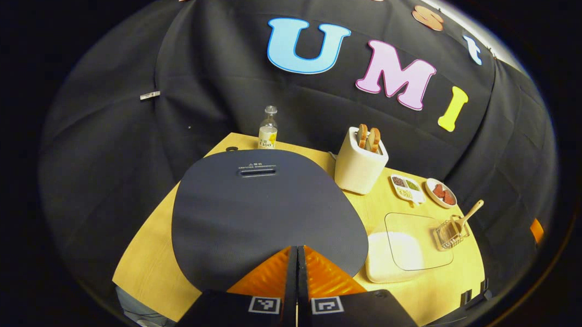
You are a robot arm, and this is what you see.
- pixel [157, 184] depth from viewpoint: 70.1 cm
- direct distance pixel [205, 198]–pixel [270, 187]: 7.5 cm
- pixel [166, 211] depth: 33.4 cm
- camera range to pixel [270, 187]: 19.6 cm
